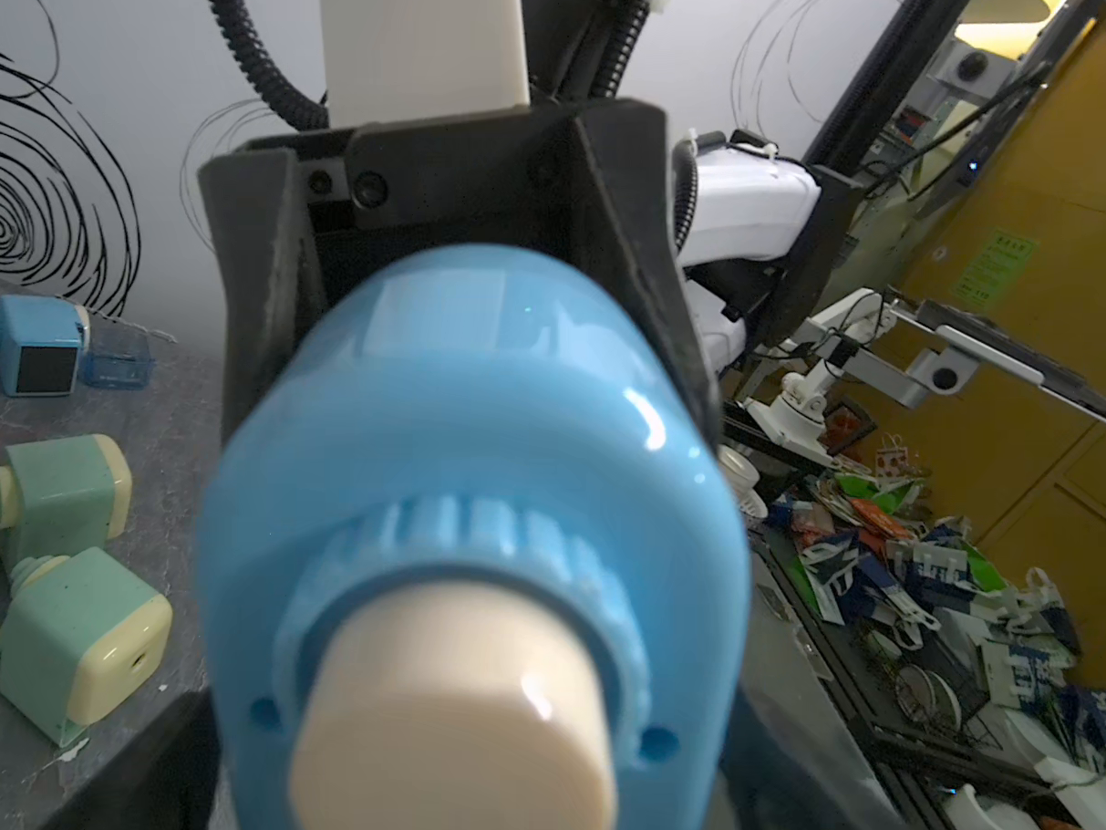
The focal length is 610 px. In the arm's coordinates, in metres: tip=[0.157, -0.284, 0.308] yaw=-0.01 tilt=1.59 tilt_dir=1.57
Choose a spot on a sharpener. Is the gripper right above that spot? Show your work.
Sharpener: at (476, 481)
Going straight down, the gripper lands at: (465, 716)
Offset right in the image ≈ -0.020 m
Offset up in the image ≈ -0.013 m, after correcting for the viewing angle (in raw pixels, the point is above the landing spot)
Image right, in the arm's axes = (cos(yaw), sin(yaw)) = (cos(-0.01), sin(-0.01)) = (1.000, -0.010)
Image up, in the arm's axes = (-sin(yaw), cos(yaw)) = (0.010, 1.000)
Move = offset right × image right + offset up × image up = -0.020 × (1.000, -0.010) + (-0.013) × (0.010, 1.000) = (-0.020, -0.013) m
New position = tip + move = (0.157, -0.284) + (-0.020, -0.013) = (0.137, -0.297) m
Distance to move = √((-0.020)² + (-0.013)²) = 0.024 m
Lined up (within 0.02 m)? 0.024 ≥ 0.02, so no
